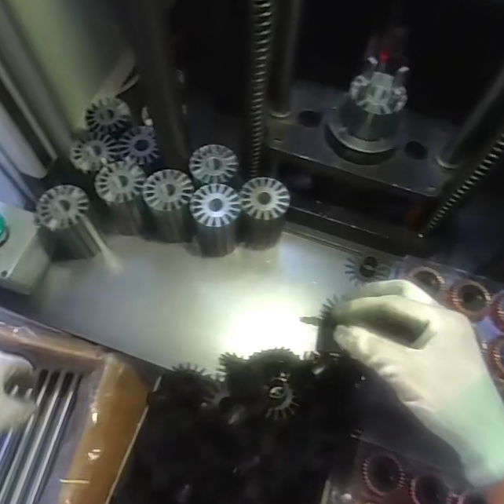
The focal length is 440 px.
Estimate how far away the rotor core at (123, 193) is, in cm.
51.8
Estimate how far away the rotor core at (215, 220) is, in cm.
51.3
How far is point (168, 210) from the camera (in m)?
0.485
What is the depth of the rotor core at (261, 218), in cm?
51.7
